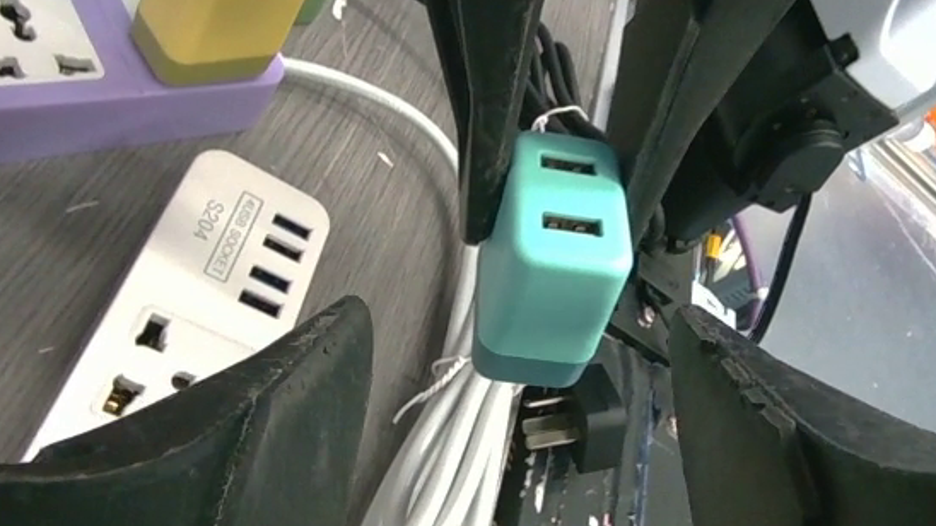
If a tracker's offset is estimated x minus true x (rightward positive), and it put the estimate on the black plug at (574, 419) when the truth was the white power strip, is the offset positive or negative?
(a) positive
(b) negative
a
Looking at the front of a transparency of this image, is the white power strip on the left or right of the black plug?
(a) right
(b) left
b
